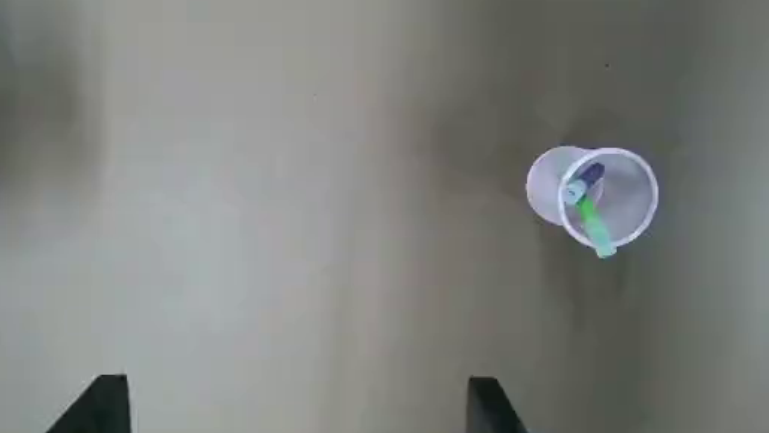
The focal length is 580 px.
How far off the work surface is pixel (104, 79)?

approximately 0.0 inches

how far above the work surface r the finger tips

approximately 17.8 inches

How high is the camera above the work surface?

approximately 23.5 inches

